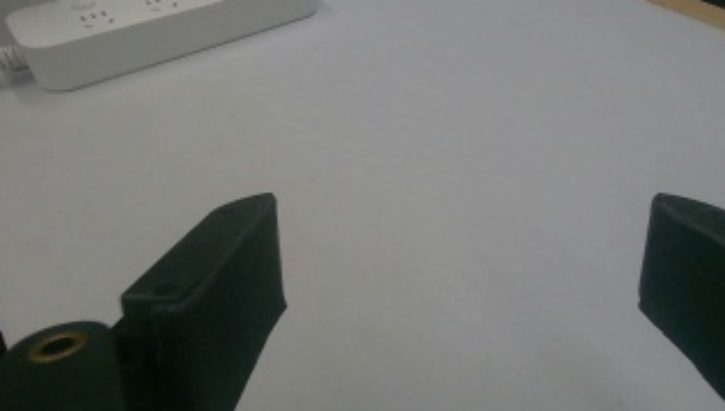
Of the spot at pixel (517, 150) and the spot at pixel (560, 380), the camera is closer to the spot at pixel (560, 380).
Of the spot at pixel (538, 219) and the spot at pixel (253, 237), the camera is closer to the spot at pixel (253, 237).
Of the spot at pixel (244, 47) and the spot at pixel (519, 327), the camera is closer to the spot at pixel (519, 327).
